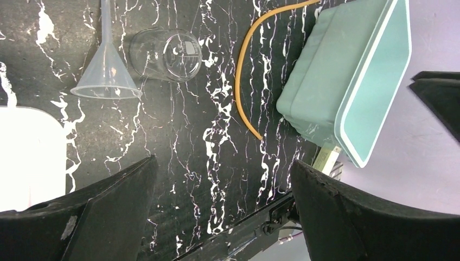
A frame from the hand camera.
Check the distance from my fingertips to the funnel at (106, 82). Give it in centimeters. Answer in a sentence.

The gap between the jaw tips and the funnel at (106, 82) is about 15.7 cm.

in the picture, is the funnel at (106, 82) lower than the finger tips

No.

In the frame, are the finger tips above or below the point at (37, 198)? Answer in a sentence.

In the frame, the finger tips are above the point at (37, 198).

